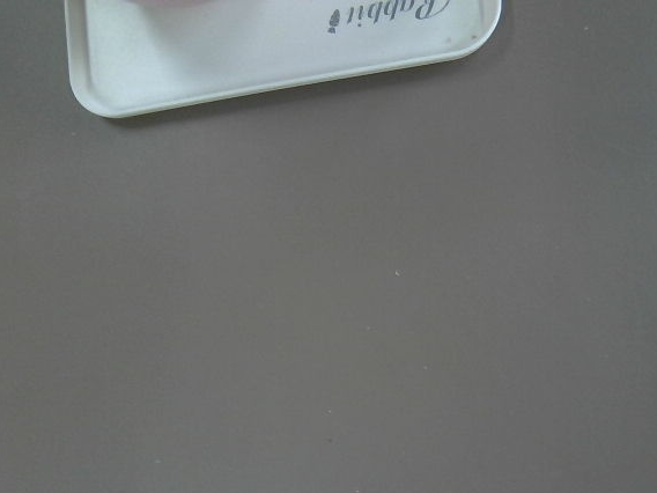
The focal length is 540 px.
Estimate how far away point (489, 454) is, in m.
0.363
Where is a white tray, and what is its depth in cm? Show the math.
Location: (142, 54)
Opposite edges: (68, 58), (454, 58)
Apparent size = 454 − 68 = 386 px
True size ≈ 25.8 cm
Depth = focal length × true size ÷ apparent size = 540 × 25.8 ÷ 386 = 36.1 cm
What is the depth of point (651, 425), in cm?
36.3
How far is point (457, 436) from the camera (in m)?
0.363
